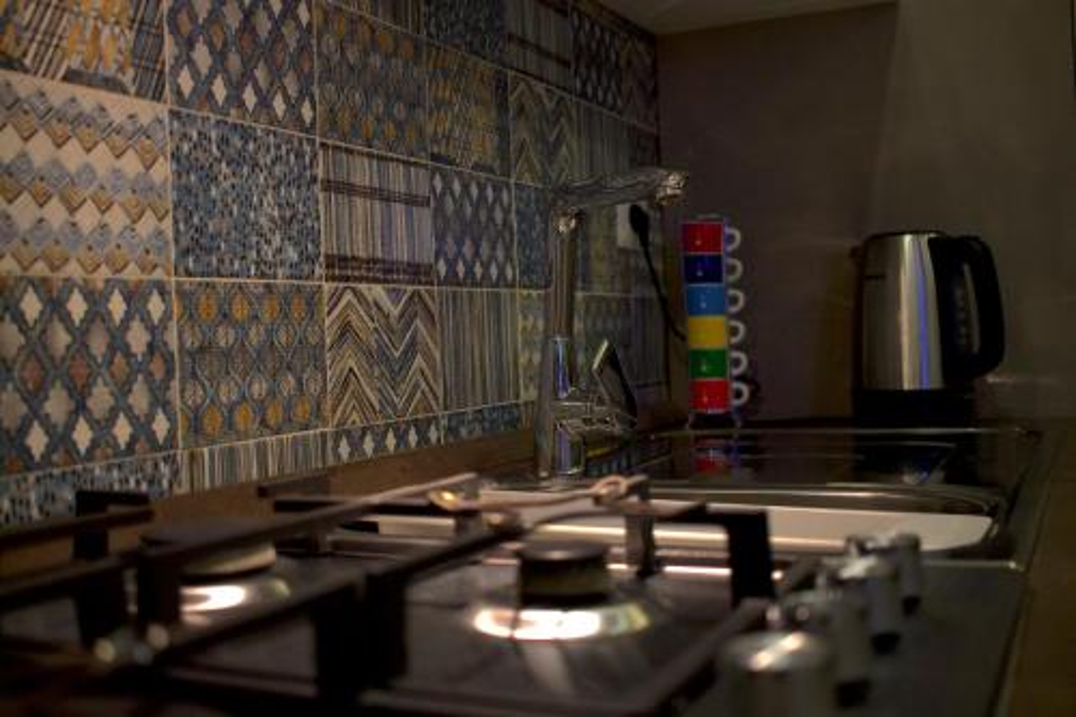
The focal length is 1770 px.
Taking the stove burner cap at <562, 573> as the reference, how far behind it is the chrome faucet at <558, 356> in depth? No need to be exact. 2 ft
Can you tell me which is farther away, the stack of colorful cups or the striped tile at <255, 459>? the stack of colorful cups
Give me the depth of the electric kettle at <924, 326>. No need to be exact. 7 ft
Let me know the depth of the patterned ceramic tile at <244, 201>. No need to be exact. 5 ft
